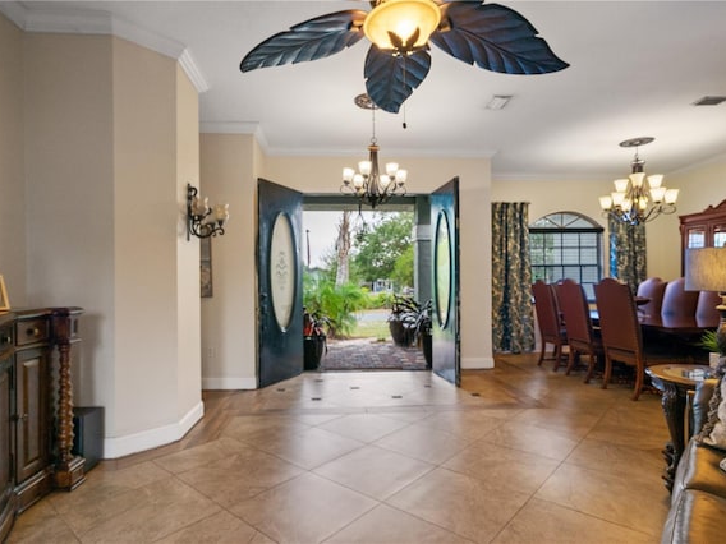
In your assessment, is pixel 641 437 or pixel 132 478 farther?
pixel 641 437

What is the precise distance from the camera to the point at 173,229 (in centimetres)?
295

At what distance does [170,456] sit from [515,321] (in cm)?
514

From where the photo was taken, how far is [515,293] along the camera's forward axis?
631cm

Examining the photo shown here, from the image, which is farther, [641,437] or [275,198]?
[275,198]

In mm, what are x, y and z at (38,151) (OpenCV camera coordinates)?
(-2108, -785, 2626)

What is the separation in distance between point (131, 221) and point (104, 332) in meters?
0.76

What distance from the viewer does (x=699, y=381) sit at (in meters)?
2.12

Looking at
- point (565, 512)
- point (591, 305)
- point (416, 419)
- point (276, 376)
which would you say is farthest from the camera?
point (591, 305)

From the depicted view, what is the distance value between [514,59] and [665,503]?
237 centimetres

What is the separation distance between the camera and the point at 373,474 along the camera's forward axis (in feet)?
8.15

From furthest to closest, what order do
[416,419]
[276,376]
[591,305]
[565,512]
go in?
[591,305] > [276,376] > [416,419] > [565,512]

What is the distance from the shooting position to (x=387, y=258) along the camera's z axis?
11.1 meters

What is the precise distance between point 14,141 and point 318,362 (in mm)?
3917

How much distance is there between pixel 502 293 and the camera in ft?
20.8

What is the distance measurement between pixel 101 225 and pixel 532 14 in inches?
122

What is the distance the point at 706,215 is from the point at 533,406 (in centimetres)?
438

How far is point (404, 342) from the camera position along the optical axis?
718 centimetres

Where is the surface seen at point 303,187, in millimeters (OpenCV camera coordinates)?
(-772, -1102, 5252)

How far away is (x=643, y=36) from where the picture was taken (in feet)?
9.16

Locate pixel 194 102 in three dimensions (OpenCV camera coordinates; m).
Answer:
(-1.39, -1.40, 3.34)

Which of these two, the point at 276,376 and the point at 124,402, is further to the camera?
the point at 276,376

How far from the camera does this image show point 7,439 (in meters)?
1.96
